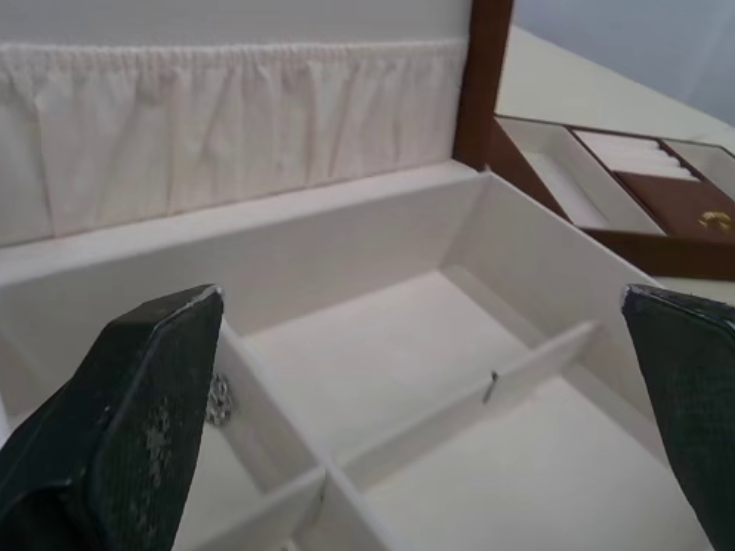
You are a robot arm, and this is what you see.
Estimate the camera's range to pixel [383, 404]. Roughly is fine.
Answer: 22 centimetres.
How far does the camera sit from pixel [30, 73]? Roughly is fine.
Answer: 16 centimetres.
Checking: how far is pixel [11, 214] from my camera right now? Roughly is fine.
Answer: 18 centimetres.
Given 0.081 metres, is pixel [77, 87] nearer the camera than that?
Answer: No.
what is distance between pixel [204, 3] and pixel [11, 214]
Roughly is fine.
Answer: 9 centimetres.
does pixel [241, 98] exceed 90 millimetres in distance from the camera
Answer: Yes.
